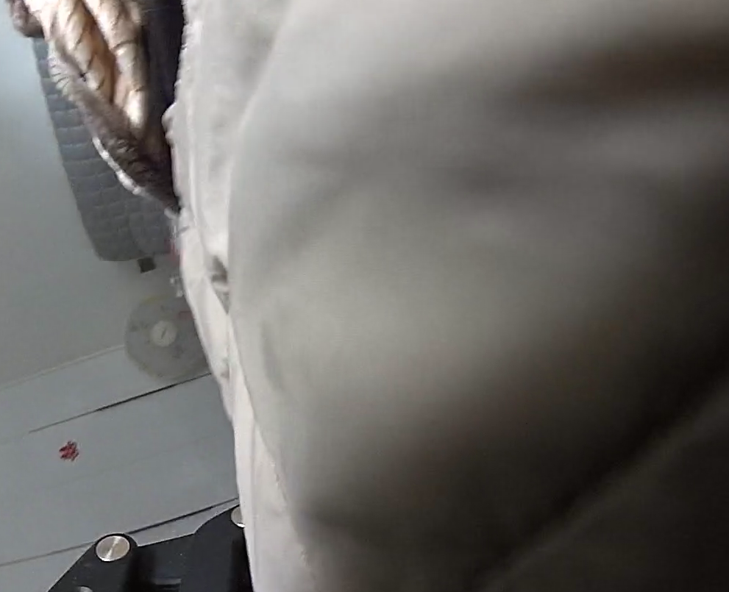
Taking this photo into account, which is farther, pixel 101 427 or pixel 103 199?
pixel 101 427

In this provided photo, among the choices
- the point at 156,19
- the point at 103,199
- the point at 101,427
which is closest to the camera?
the point at 156,19

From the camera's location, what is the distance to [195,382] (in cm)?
244.2

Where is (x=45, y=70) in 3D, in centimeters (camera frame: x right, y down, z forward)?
(-110.6, -79.8, 114.2)

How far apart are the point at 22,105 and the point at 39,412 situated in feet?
6.001

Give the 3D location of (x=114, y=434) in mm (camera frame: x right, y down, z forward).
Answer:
(-1404, 758, 2177)

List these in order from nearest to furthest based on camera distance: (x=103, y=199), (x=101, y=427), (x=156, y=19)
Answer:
(x=156, y=19) < (x=103, y=199) < (x=101, y=427)

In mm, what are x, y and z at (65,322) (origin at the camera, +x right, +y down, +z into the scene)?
(-1663, 127, 2130)

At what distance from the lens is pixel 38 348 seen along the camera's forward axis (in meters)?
2.152

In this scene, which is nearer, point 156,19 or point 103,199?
point 156,19

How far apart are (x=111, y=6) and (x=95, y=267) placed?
202.6cm

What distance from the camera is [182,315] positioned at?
2333 millimetres

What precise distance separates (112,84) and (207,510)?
2.141 metres

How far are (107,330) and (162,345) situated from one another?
407 millimetres

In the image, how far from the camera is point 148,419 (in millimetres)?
2267

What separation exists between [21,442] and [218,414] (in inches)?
50.71

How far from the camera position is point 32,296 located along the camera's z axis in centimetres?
187.9

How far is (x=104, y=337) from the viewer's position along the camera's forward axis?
2372 mm

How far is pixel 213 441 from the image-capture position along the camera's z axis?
88.13 inches

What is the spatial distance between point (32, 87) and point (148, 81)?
1.433 metres

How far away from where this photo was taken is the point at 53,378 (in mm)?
2317

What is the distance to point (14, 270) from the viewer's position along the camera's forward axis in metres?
1.709
